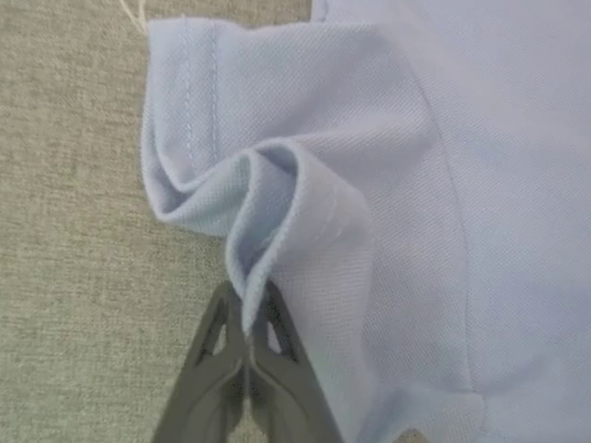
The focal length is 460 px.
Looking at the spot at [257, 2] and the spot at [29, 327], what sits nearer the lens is the spot at [29, 327].
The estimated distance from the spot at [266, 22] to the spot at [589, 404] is 17.6 cm.
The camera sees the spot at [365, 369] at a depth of 14.1 cm.
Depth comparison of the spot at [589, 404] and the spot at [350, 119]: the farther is the spot at [589, 404].
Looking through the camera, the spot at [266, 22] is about 14.8 cm away.
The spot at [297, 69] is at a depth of 13.1 cm.
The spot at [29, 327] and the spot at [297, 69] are 10.1 cm apart.
